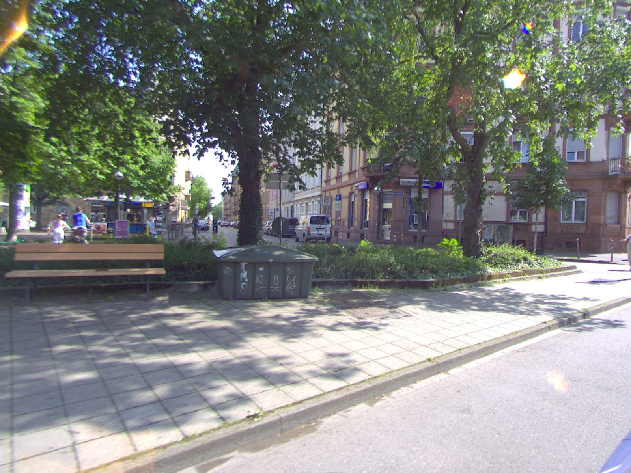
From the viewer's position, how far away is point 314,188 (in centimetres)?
4314

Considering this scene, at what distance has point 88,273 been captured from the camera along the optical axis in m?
5.98

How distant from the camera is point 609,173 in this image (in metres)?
22.6

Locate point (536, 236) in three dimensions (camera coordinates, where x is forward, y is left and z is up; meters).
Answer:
(21.39, -12.42, 0.00)

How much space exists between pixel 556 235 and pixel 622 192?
4674 millimetres

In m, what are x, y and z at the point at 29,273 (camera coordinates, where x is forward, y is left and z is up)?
(5.90, 4.14, -0.52)

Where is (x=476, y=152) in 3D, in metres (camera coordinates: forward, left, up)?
(11.81, -4.99, 2.50)

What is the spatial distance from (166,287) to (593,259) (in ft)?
65.9

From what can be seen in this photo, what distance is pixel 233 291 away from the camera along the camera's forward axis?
6529 mm

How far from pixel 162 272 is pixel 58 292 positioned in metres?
1.52

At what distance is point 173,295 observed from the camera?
684 cm

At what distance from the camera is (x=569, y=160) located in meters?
24.1

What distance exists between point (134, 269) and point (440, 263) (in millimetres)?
6469

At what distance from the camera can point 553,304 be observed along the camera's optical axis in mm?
7458

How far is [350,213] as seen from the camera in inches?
1289

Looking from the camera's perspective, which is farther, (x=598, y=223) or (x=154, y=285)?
(x=598, y=223)

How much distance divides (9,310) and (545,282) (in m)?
11.3

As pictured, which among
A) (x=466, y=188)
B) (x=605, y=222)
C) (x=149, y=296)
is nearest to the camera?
(x=149, y=296)

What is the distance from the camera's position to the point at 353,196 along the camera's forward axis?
32.5 meters

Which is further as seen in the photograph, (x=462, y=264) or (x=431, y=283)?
(x=462, y=264)

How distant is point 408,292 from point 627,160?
78.5ft

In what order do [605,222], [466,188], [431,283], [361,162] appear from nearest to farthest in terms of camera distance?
1. [431,283]
2. [466,188]
3. [605,222]
4. [361,162]

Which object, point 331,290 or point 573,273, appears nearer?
point 331,290
